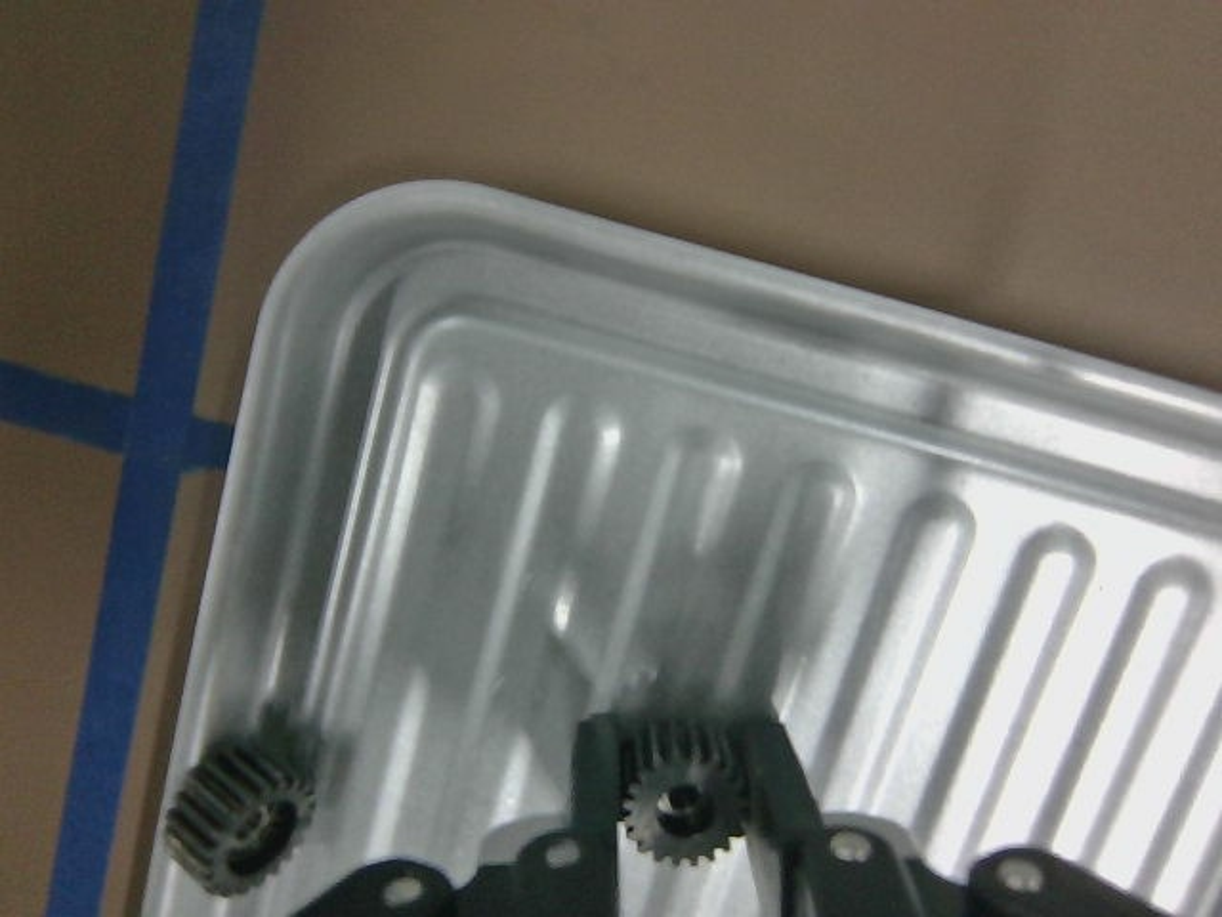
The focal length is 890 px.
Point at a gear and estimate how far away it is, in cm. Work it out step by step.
Pixel: (243, 807)
Endpoints: (182, 786), (287, 853)
Size in pixels = √((287 − 182)² + (853 − 786)²) = 125 px
True size ≈ 2.0 cm
Distance from the camera = focal length × true size / size in pixels = 890 × 2.0 / 125 = 14.2 cm
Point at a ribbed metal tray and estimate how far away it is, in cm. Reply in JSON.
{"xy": [566, 467], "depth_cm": 14.6}
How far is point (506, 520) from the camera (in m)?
0.148
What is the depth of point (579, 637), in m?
0.151
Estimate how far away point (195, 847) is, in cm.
14.0
